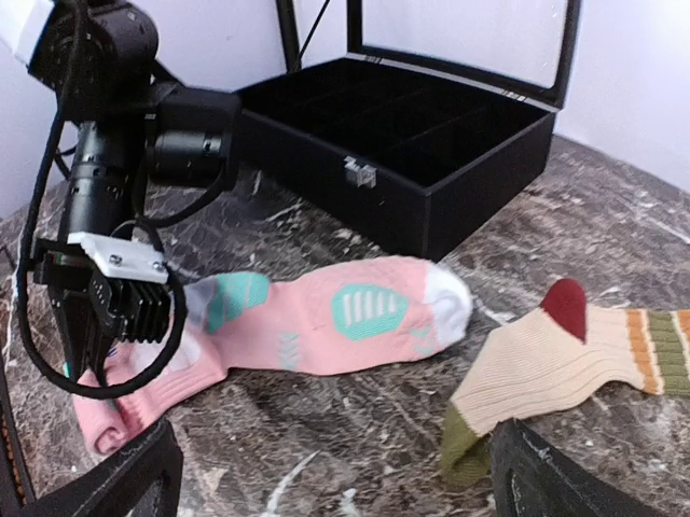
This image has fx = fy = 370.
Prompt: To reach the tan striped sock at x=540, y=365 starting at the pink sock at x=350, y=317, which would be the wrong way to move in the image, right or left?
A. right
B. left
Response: B. left

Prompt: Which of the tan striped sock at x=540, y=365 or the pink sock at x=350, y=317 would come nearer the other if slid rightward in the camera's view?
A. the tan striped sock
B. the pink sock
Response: B. the pink sock

